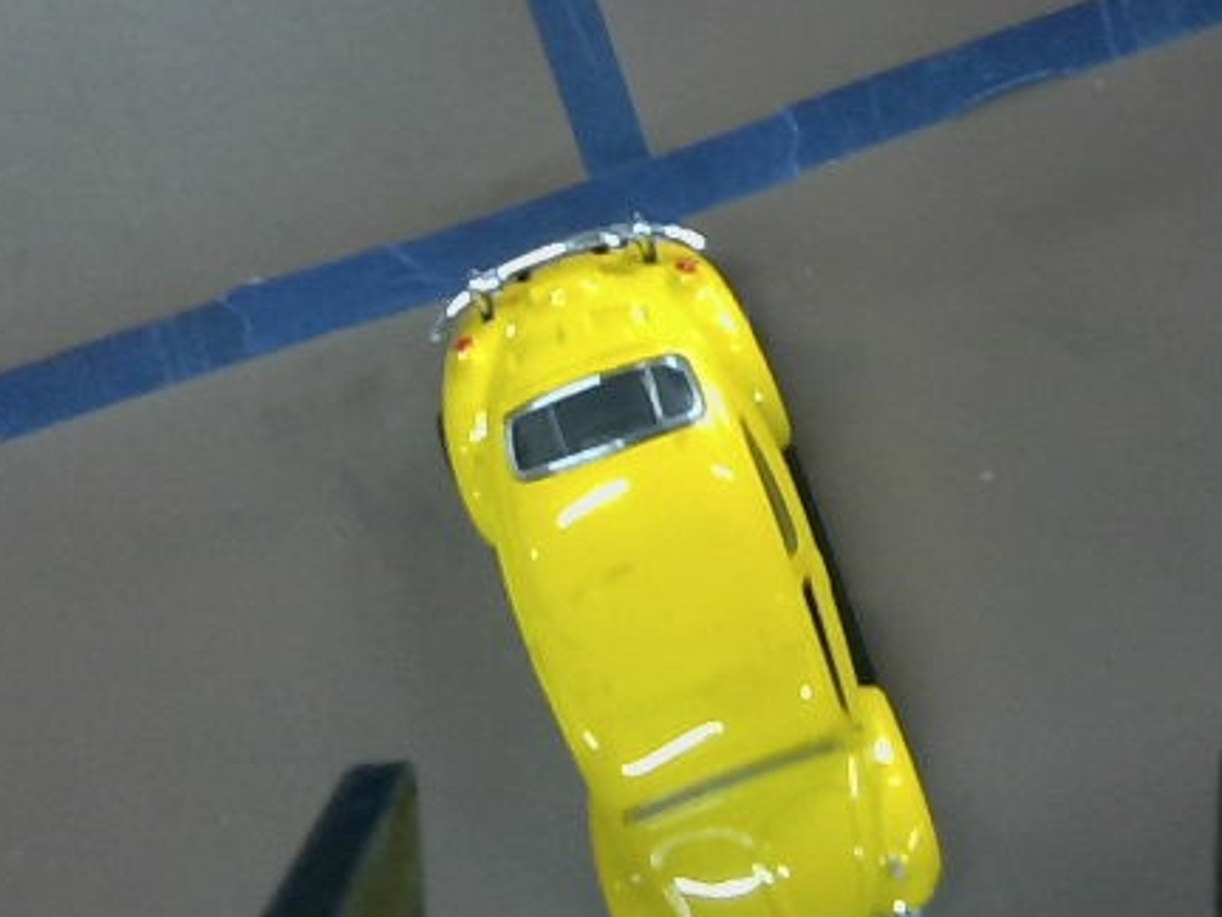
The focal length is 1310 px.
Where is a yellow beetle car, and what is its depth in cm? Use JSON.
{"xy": [615, 423], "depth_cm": 17.1}
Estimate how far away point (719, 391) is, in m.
0.17
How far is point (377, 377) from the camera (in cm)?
19.9
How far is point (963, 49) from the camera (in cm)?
19.8
